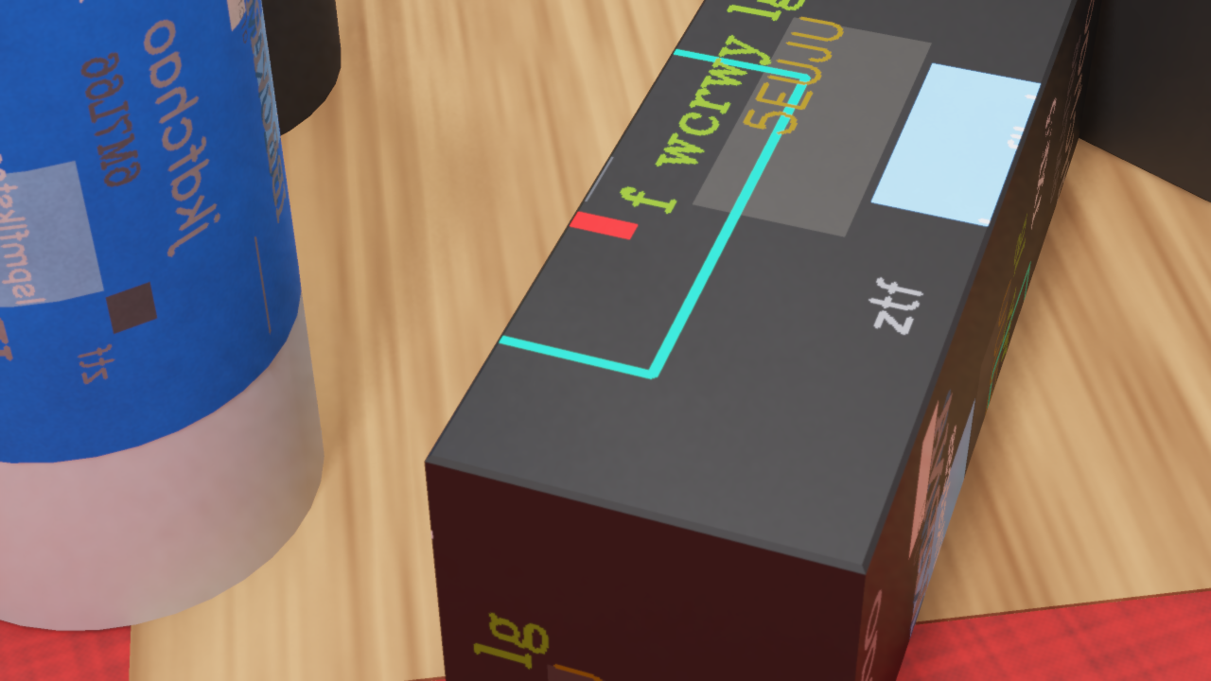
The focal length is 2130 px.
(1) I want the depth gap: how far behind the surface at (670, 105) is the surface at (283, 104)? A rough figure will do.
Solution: Roughly 101 mm farther from the camera.
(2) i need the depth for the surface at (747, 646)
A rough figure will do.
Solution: Maybe 299 mm.
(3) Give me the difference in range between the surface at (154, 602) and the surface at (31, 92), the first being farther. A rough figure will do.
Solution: My estimate is 70 mm.
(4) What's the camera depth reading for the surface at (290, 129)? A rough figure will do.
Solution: Around 466 mm.
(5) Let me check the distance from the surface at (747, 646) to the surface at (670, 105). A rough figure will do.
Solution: Roughly 103 mm.
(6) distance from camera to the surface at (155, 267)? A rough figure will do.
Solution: That's 317 mm.
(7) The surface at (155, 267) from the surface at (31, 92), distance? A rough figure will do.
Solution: Roughly 38 mm in a straight line.
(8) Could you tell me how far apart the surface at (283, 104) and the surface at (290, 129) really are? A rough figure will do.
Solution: ~7 mm
